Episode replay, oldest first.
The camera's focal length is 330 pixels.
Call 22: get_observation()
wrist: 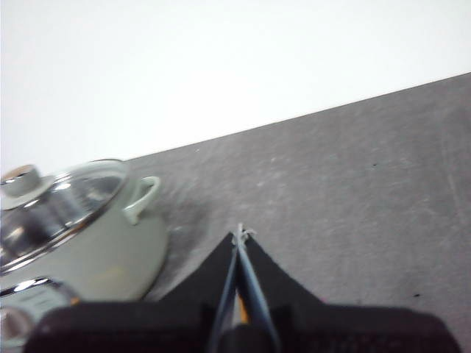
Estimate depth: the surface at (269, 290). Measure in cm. 8.5
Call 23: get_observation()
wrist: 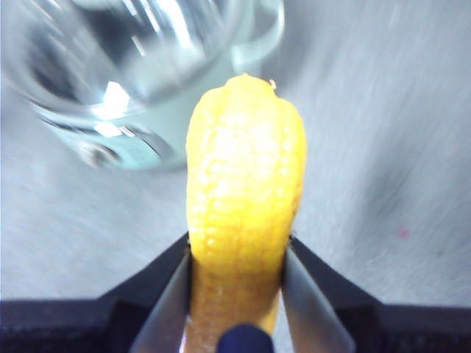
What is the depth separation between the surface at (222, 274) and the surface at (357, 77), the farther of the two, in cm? 28.1
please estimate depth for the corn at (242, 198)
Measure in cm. 9.8
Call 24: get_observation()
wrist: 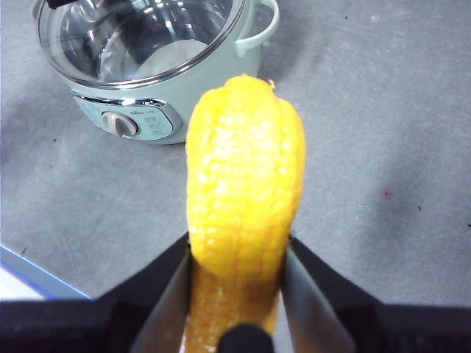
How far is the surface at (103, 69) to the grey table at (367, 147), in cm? 35.1
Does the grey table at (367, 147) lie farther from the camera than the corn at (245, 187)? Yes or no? yes
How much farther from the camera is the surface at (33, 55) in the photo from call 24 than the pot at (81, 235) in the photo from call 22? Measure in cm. 20.8
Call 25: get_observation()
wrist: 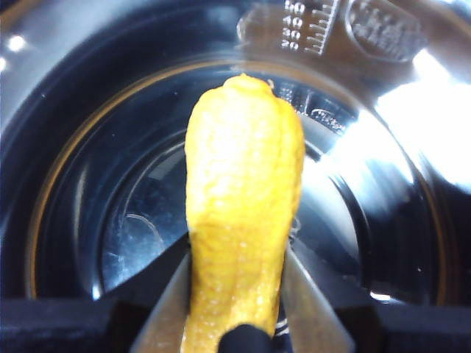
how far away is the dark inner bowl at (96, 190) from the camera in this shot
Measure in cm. 16.4
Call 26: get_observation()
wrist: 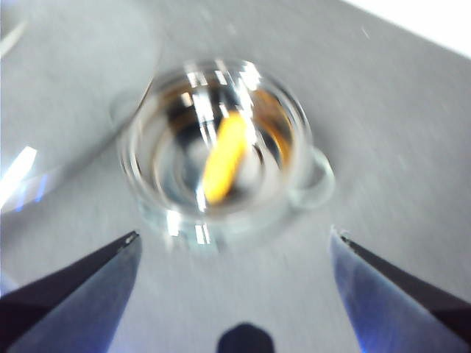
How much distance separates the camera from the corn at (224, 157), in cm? 45.1
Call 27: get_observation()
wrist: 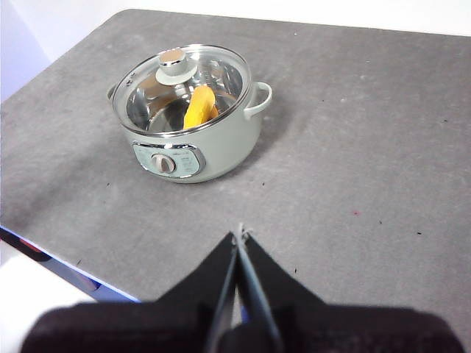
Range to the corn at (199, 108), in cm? 59.3
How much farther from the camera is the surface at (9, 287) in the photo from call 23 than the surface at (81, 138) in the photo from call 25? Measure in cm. 22.4
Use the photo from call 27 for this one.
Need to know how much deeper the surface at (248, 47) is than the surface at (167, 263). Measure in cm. 32.7
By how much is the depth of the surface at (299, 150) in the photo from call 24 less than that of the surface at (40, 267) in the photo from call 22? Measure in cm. 21.9
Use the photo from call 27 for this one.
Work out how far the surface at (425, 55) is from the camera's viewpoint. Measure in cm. 70.5
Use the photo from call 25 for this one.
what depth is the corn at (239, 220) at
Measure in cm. 10.0
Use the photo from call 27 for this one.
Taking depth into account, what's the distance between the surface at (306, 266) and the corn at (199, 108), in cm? 32.4
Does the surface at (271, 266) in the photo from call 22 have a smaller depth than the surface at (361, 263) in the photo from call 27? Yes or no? yes
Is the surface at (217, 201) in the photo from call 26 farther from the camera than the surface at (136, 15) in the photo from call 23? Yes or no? yes
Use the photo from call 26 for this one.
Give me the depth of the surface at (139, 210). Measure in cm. 50.8
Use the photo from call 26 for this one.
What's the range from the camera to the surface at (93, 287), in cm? 8.7
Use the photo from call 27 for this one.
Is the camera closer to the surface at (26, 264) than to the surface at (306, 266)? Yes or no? no
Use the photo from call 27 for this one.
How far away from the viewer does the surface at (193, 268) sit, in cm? 49.8
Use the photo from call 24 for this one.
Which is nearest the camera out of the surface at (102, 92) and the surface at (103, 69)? surface at (102, 92)
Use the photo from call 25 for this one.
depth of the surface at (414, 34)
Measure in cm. 9.6
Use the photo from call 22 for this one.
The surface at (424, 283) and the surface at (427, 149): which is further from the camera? surface at (427, 149)
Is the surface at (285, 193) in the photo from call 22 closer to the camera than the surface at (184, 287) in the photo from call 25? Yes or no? no
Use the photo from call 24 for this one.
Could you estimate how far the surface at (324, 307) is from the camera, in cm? 8.5
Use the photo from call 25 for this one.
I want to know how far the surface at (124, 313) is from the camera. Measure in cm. 6.5
